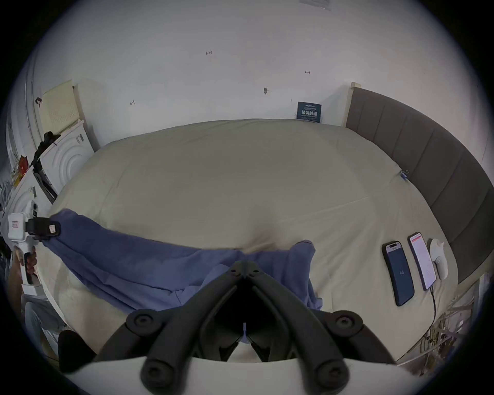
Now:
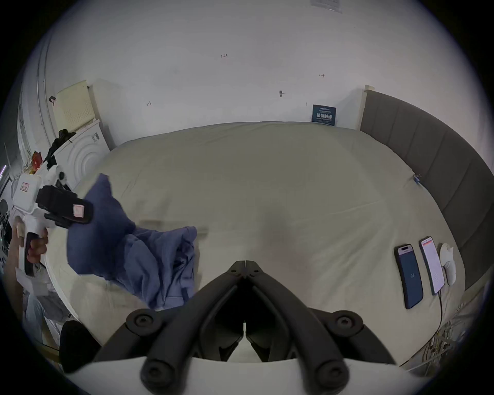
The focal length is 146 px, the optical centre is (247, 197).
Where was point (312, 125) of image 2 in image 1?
[297, 122]
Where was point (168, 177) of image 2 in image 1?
[151, 178]
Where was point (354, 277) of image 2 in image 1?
[342, 275]
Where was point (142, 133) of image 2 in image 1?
[126, 133]
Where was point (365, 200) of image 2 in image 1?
[351, 197]
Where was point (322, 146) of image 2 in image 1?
[306, 143]
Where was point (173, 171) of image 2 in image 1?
[155, 172]
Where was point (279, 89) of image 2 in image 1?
[263, 87]
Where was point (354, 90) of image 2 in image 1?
[340, 87]
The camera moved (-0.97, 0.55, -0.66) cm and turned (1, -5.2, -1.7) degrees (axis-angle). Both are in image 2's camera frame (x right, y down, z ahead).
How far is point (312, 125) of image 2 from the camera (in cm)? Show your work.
In image 1: (297, 122)
Lens distortion: too large to triangulate
Depth by eye ≈ 77.4 cm
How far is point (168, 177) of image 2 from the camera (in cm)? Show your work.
In image 1: (151, 178)
Lens distortion: too large to triangulate
Depth by eye ≈ 44.6 cm
